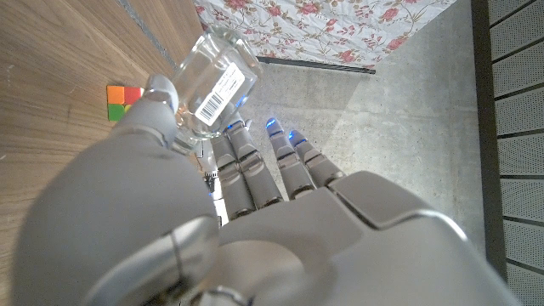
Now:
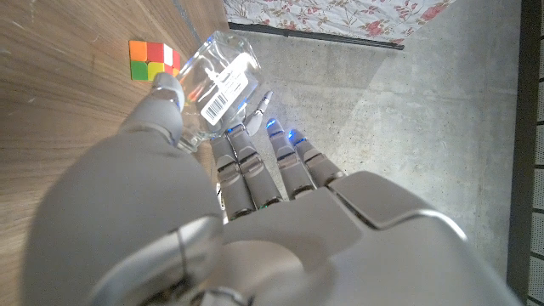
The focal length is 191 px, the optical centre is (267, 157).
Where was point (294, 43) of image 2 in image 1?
[275, 69]
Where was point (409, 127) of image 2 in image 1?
[386, 144]
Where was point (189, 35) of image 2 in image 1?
[170, 69]
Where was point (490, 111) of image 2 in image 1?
[457, 127]
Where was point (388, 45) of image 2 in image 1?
[361, 70]
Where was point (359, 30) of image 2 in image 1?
[333, 58]
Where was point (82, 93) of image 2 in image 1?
[57, 142]
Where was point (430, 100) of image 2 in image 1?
[403, 119]
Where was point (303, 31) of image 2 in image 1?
[282, 58]
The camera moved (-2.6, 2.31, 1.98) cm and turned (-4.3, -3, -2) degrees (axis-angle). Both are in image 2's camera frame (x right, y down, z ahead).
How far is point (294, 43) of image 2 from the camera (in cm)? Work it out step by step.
In image 1: (275, 69)
Lens distortion: small, but non-square pixels can throw off triangulation
Depth ≈ 98.3 cm
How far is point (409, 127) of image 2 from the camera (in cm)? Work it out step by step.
In image 1: (386, 144)
Lens distortion: small
Without the rotation = (386, 144) rotated by (4.3, 3, 2) degrees = (402, 133)
Shift in x = 402 − 409 = -7 px, too small to triangulate
Depth ≈ 101.5 cm
